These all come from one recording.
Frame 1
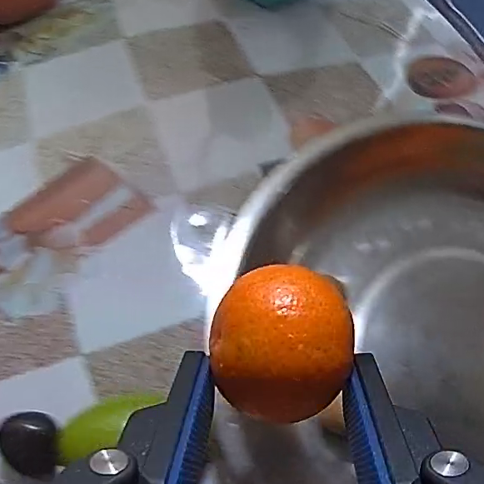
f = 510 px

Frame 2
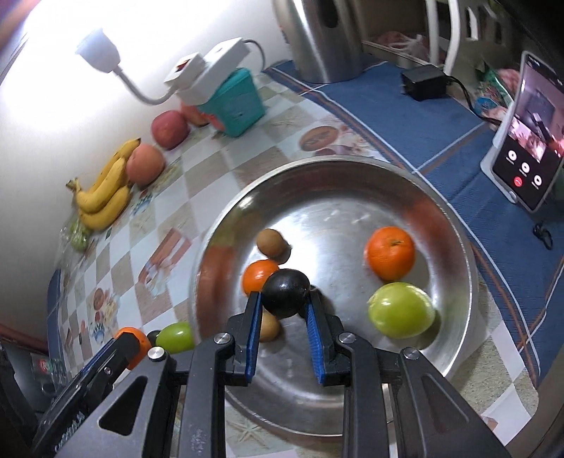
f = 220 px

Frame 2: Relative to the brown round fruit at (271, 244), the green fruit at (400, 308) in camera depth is closer.
